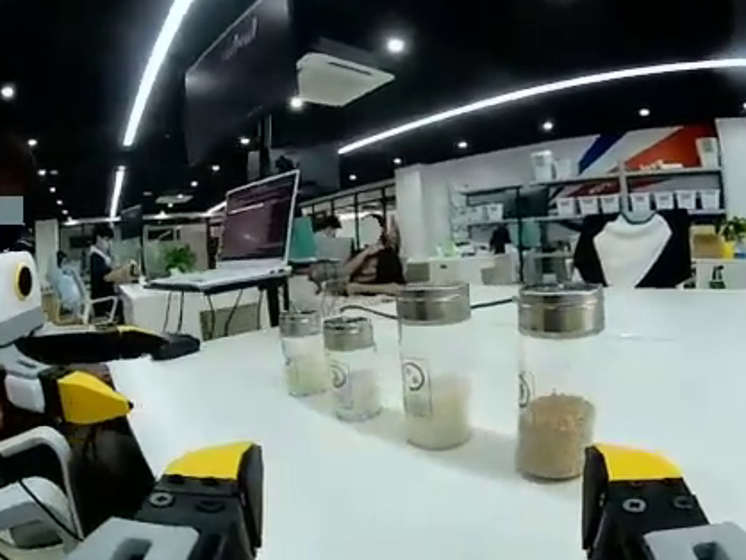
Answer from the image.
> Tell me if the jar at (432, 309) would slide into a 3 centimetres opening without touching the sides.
No
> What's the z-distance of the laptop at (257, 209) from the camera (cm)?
94.8 centimetres
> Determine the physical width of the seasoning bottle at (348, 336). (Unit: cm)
4.5 centimetres
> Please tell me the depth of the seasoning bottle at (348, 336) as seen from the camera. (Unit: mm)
320 millimetres
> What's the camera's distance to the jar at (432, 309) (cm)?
25.9 centimetres
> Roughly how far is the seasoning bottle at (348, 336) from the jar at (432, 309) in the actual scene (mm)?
97 millimetres
